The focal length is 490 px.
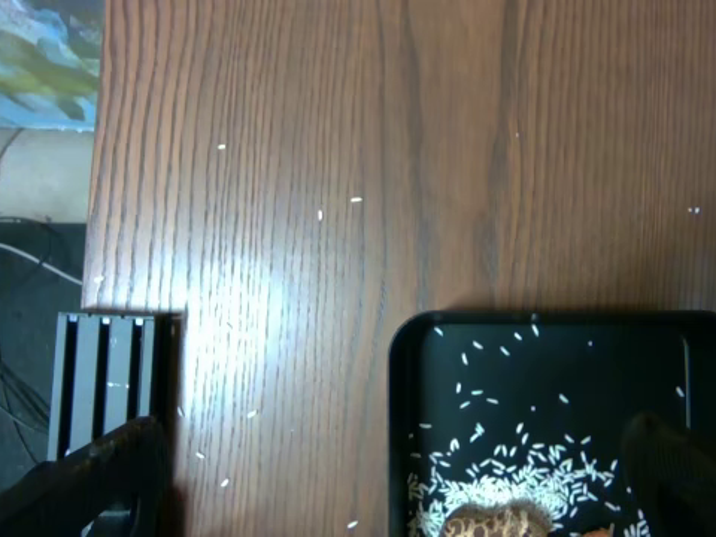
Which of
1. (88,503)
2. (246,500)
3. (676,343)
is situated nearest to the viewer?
(88,503)

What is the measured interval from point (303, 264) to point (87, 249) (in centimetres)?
13.7

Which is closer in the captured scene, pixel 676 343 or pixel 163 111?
pixel 676 343

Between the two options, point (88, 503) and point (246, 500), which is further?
point (246, 500)

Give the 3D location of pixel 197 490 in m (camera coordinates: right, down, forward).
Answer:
(-0.098, 0.136, 0.303)

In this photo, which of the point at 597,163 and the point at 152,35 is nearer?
the point at 597,163

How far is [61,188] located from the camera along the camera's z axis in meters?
1.218

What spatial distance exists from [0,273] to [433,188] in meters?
1.285

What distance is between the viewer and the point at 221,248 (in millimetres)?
308

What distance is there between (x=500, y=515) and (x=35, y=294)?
125.9 cm

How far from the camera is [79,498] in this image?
7.2 cm

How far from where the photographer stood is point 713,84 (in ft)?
0.911

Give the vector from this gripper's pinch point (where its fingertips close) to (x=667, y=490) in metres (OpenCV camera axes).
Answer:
(0.045, 0.003, -0.019)

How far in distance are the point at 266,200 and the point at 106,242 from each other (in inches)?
4.12

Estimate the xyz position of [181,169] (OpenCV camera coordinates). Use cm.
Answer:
(-11.0, -6.2, 31.3)

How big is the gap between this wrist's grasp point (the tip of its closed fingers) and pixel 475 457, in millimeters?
211

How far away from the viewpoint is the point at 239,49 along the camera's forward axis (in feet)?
1.025

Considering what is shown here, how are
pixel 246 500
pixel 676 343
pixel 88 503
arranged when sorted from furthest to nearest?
pixel 246 500, pixel 676 343, pixel 88 503

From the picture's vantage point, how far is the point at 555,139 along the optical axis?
28.7 centimetres

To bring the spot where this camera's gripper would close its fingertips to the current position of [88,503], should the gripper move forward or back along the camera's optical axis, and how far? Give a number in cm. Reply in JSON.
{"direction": "back", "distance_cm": 2.1}

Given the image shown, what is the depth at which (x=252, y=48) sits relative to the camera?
311 mm

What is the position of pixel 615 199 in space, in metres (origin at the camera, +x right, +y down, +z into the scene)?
(0.156, -0.042, 0.282)

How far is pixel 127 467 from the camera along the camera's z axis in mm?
84

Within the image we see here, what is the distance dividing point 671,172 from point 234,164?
26.9cm

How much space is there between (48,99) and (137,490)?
1.178m

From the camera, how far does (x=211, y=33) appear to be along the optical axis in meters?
0.315

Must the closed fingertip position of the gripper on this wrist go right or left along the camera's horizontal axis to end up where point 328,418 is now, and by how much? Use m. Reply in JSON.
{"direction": "left", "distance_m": 0.024}
